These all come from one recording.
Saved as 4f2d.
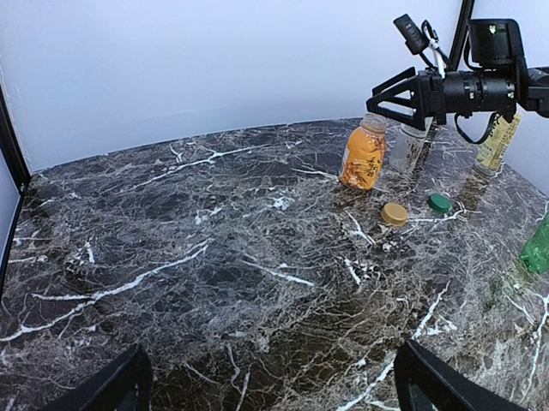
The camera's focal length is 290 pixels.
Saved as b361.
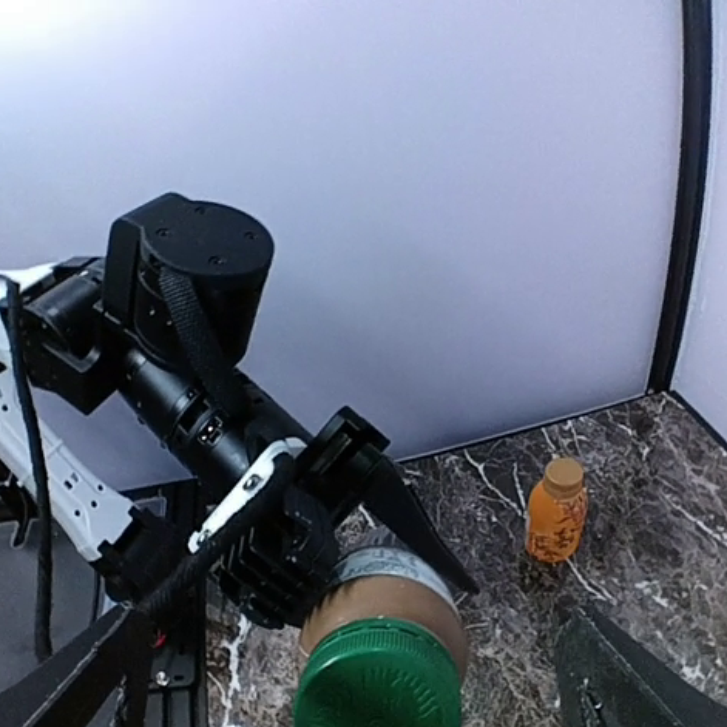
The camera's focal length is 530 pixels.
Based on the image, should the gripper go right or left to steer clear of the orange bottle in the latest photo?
Left
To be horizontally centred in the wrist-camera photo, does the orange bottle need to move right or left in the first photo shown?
Left
